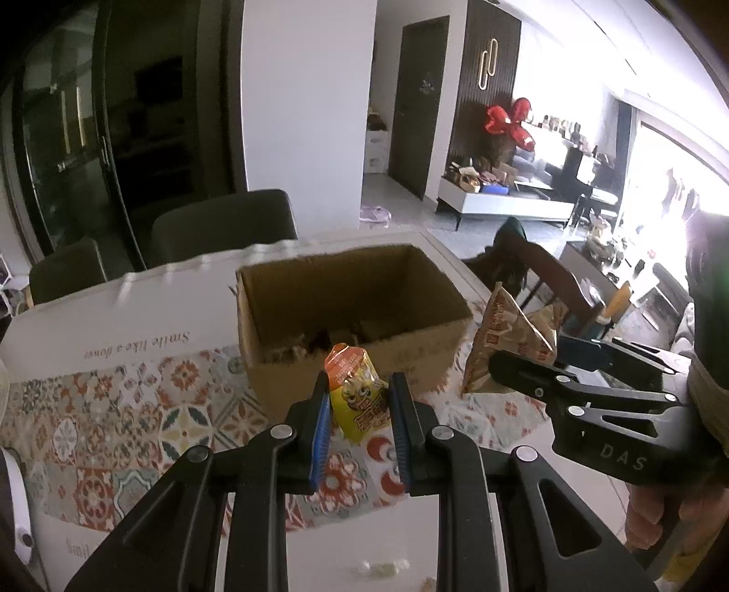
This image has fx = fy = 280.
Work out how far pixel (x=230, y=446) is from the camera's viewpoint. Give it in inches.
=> 11.5 in
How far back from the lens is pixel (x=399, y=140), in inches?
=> 112.1 in
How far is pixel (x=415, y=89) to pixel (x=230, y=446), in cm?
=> 332.9 cm
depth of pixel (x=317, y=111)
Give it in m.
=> 1.022 m
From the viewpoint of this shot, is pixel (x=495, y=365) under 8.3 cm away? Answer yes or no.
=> No
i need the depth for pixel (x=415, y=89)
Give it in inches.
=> 90.6 in
